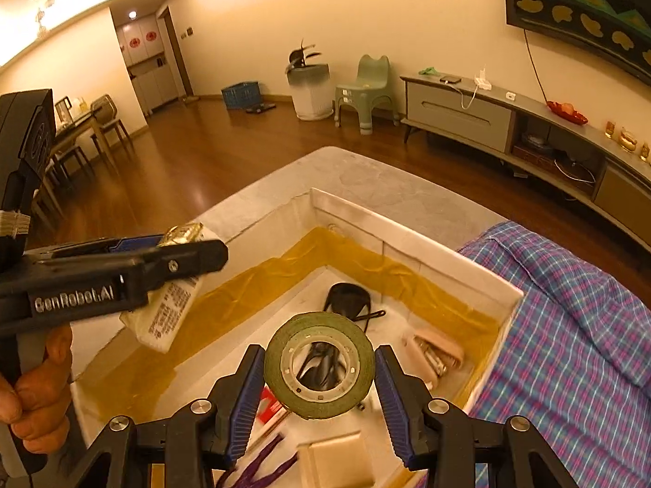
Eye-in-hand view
Q1. How wide must the gripper open to fit around the green tape roll?
A1. 4.4 cm

Q2. What is the distance between the camera and the green tape roll?
A2. About 12.0 cm from the camera.

